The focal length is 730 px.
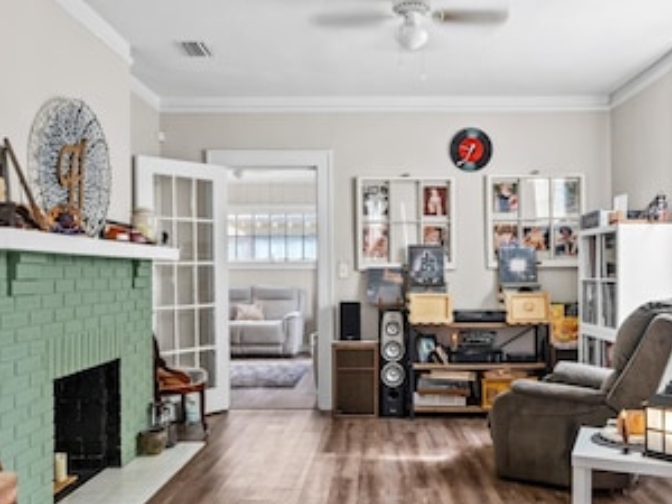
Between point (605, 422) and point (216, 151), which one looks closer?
point (605, 422)

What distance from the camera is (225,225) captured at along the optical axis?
607 cm

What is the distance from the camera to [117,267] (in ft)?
14.2

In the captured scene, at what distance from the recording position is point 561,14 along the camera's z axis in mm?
4154

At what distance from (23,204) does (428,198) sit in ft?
12.0

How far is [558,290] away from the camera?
6.16m

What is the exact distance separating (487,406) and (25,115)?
393cm

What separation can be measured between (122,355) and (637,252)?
3.33 m

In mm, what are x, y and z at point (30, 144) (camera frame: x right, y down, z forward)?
(-1424, -501, 3509)

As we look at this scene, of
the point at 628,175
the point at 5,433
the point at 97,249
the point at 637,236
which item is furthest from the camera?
the point at 628,175

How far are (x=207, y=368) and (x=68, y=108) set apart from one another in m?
2.66

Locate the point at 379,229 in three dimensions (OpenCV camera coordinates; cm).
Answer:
(38, -19, 628)

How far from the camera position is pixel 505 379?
5718 mm

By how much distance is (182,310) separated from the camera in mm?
5701

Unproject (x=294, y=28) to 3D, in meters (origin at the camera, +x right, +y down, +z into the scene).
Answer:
(-0.24, -1.35, 4.44)

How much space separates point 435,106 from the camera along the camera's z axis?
621 centimetres

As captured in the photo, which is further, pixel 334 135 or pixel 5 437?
pixel 334 135

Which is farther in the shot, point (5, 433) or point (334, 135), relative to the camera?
point (334, 135)

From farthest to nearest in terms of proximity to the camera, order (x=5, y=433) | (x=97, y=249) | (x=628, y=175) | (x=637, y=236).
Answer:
(x=628, y=175) > (x=637, y=236) > (x=97, y=249) > (x=5, y=433)

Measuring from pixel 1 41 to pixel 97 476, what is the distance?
93.8 inches

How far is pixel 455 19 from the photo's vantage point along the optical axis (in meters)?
4.24

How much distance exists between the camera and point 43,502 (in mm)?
3372

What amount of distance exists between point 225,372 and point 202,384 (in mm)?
845
